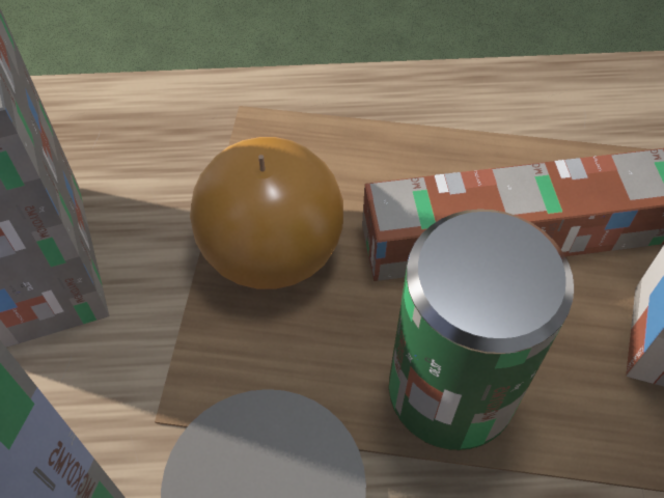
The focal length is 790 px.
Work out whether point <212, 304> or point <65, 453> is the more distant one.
Point <212, 304>

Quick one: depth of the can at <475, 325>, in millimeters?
Approx. 299mm

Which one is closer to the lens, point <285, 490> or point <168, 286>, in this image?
Point <285, 490>

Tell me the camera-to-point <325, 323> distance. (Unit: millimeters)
Approx. 436mm

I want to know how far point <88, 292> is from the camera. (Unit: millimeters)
Approx. 414mm

